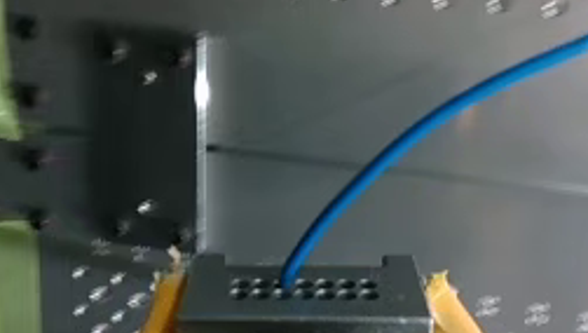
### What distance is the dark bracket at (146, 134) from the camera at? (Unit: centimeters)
31.2cm

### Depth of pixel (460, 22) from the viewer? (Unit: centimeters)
27.5cm

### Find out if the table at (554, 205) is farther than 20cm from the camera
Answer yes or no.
yes

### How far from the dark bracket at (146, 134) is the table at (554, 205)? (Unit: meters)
0.175m

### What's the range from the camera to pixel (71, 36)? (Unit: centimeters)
31.2cm

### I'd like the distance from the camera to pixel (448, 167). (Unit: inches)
11.4in

